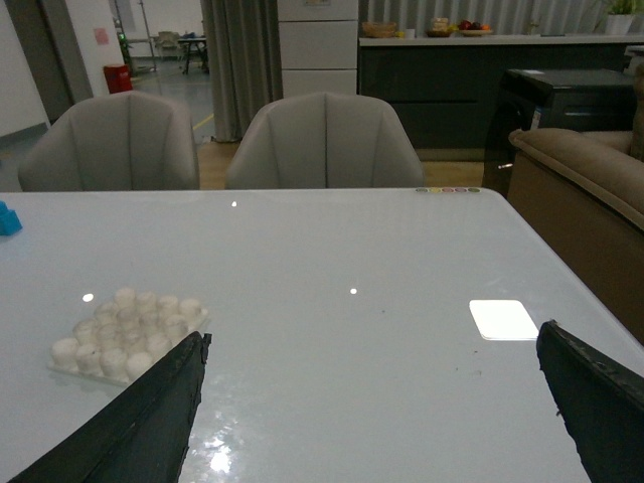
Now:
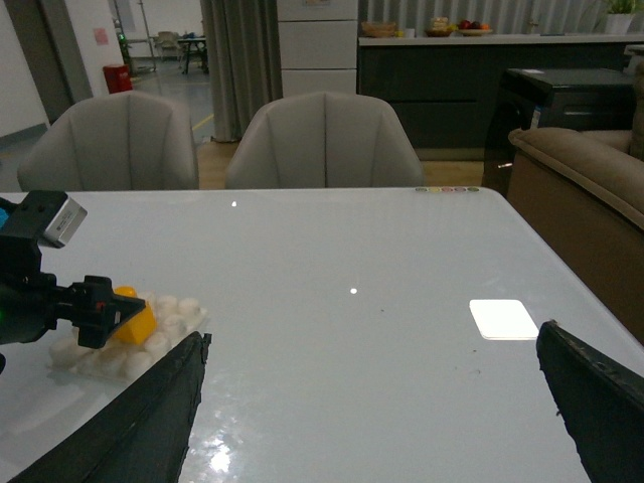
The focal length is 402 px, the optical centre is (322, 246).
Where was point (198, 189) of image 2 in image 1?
[199, 189]
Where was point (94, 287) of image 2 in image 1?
moved
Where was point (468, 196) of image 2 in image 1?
[468, 197]
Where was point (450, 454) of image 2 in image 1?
[451, 455]
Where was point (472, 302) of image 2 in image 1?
[472, 303]
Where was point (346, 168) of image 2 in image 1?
[347, 168]
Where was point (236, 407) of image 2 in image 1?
[238, 407]
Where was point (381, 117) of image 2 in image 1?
[382, 117]
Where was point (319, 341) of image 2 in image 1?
[320, 342]
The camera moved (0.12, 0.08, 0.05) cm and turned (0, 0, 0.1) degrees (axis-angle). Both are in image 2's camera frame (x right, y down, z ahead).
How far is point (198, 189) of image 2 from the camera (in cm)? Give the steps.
Same point in image 1: (199, 189)
Lens distortion: small
Without the rotation = (199, 189) rotated by (0, 0, -0.1) degrees = (199, 189)
Shift in x = 199 - 198 = 1 px, too small to triangulate
Estimated depth ~ 92.6 cm
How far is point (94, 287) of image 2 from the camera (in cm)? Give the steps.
Same point in image 1: it moved, so can't triangulate
Estimated depth ~ 35.2 cm
